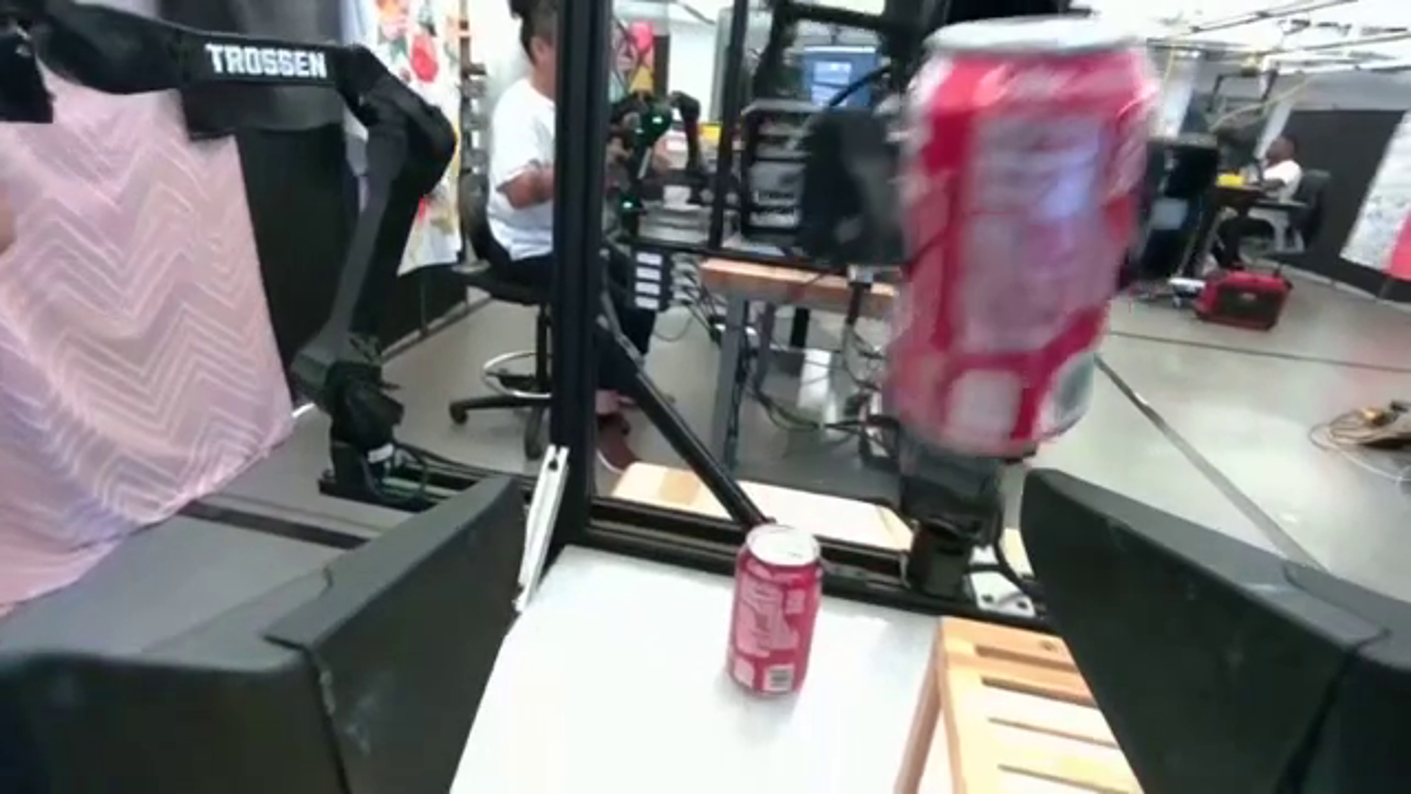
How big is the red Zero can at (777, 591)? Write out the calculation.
Physical span ≈ 12.9 cm
Edge pixels: (766, 694), (784, 527)
Span in the image = sqrt((784 - 766)^2 + (694 - 527)^2) = 168 px
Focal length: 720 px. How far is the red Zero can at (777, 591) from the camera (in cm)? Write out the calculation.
Distance = focal length * physical span / span in the image = 720 * 12.9 / 168 = 55.3 cm
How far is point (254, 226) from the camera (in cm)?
230.1
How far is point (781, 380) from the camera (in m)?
3.287
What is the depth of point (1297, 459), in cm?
310.2
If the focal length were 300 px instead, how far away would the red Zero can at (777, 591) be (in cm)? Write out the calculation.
Distance = focal length * physical span / span in the image = 300 * 12.9 / 168 = 23.0 cm
